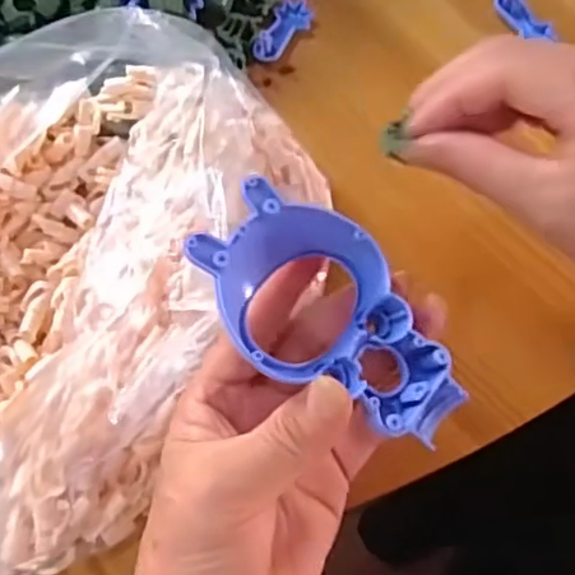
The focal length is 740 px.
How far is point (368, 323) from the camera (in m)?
0.239
